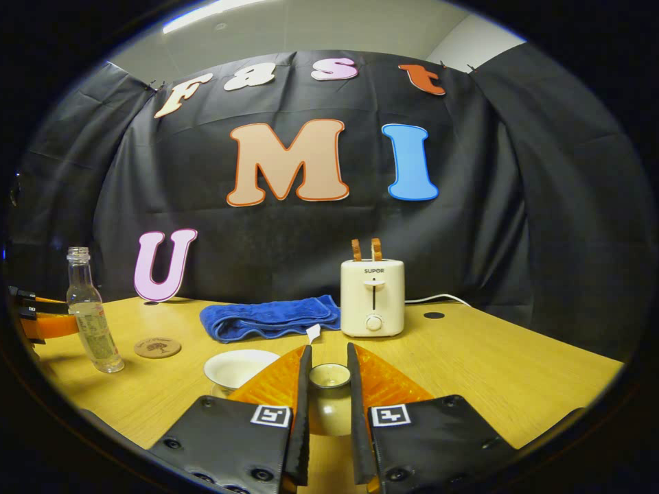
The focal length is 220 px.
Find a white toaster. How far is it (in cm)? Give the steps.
Pixel: (373, 278)
Opposite edges: (340, 297), (403, 297)
Size in the image = 403 - 340 = 63 px
Real size ≈ 12.6 cm
Distance = focal length · real size / size in the image = 220 · 12.6 / 63 = 44.0 cm
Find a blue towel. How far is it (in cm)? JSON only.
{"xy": [269, 320], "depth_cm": 46.7}
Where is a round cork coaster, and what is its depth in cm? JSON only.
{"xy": [156, 347], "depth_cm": 26.8}
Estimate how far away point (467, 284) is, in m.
0.63
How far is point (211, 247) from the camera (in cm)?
71.1
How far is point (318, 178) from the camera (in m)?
0.64
